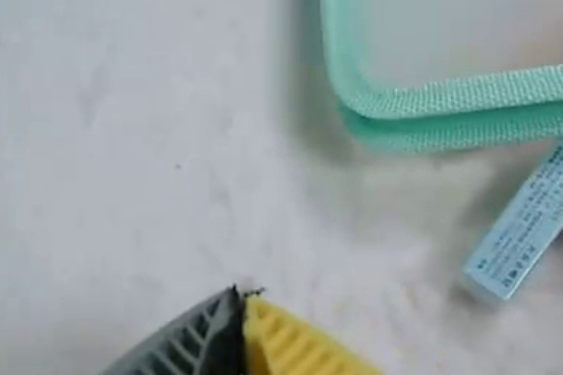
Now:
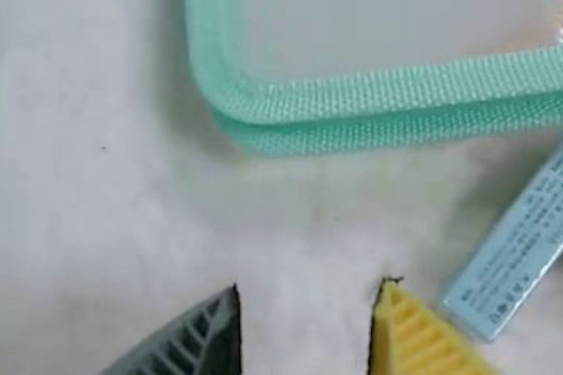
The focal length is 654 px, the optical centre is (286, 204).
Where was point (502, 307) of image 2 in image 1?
[513, 273]
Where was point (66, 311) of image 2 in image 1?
[147, 301]
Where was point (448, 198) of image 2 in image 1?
[466, 196]
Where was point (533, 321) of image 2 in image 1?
[546, 295]
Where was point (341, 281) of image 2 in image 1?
[377, 267]
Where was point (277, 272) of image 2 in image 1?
[322, 262]
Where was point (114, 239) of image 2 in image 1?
[186, 241]
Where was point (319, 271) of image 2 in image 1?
[358, 260]
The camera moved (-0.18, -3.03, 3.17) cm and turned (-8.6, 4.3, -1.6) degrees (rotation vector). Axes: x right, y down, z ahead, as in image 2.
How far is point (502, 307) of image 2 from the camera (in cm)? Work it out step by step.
Same point in image 1: (513, 273)
Lens distortion: small
With the camera's turn undone = (513, 273) rotated by (8.6, -4.3, 1.6) degrees = (458, 180)
Parallax in y = 180 − 307 = -127 px
Pixels from centre = 180 − 204 = -24 px
Depth = (focal length × move down − pixels from centre × move ahead) ÷ parallax = (654 × (-3.03) − (-24) × 3.17) ÷ (-127) = (-1981.62 − (-76.08)) ÷ (-127) = -1905.54 ÷ (-127) = 15.0 cm
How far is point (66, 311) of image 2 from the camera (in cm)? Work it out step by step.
Same point in image 1: (147, 301)
Lens distortion: small
With the camera's turn undone = (147, 301) rotated by (8.6, -4.3, 1.6) degrees = (95, 198)
Parallax in y = 198 − 311 = -113 px
Pixels from centre = 198 − 204 = -6 px
Depth = (focal length × move down − pixels from centre × move ahead) ÷ parallax = (654 × (-3.03) − (-6) × 3.17) ÷ (-113) = (-1981.62 − (-19.02)) ÷ (-113) = -1962.6 ÷ (-113) = 17.4 cm
